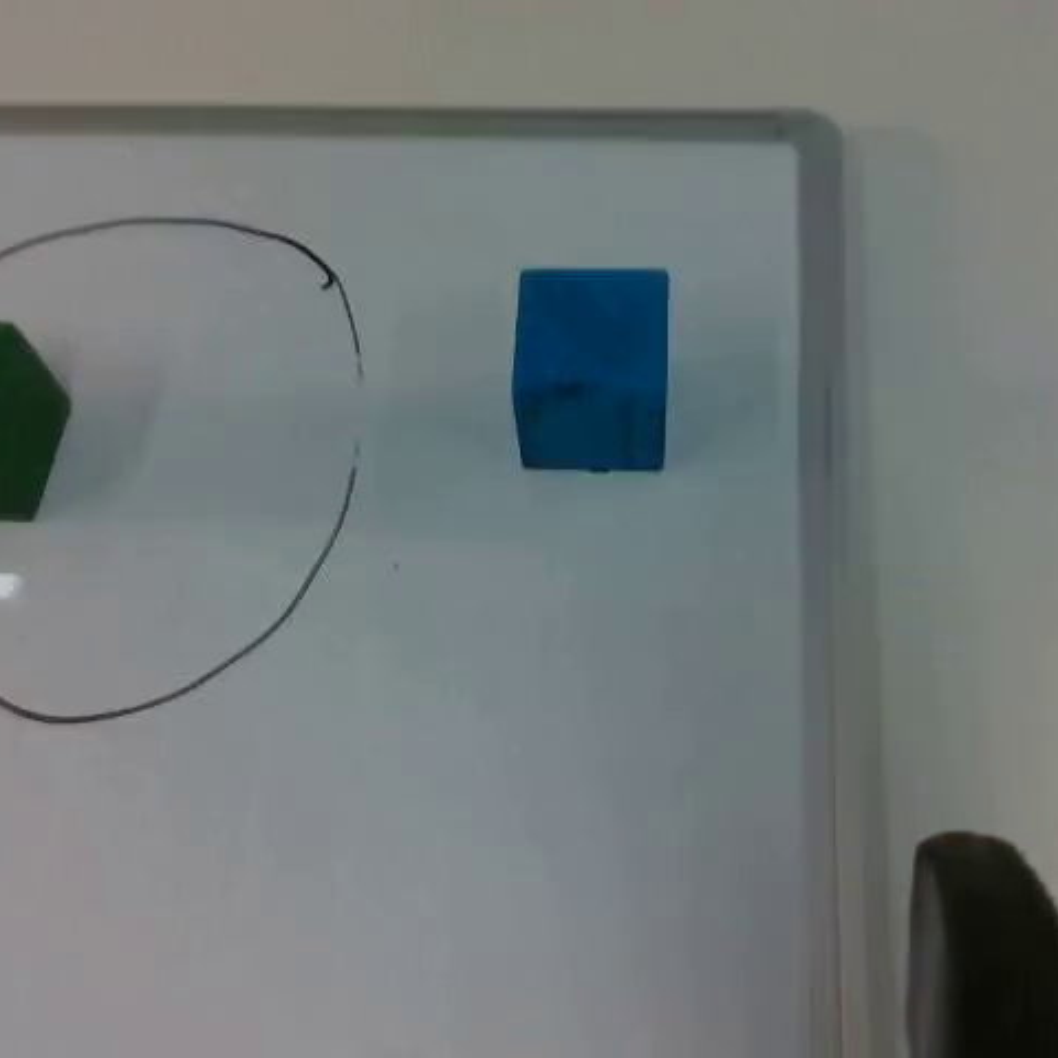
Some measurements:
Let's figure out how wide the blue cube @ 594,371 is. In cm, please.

Approximately 4.8 cm.

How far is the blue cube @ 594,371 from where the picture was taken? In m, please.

Approximately 0.417 m.

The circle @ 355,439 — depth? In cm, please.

Approximately 47.0 cm.

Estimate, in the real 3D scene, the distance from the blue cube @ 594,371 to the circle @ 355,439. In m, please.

Approximately 0.101 m.

